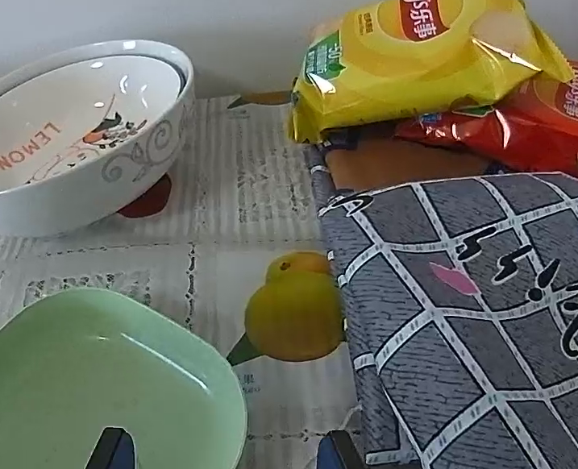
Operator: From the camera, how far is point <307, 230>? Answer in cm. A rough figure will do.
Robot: 30
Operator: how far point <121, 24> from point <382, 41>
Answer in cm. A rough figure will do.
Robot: 22
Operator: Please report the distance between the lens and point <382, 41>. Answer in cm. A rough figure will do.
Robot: 31
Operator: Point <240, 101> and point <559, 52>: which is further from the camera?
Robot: point <240, 101>
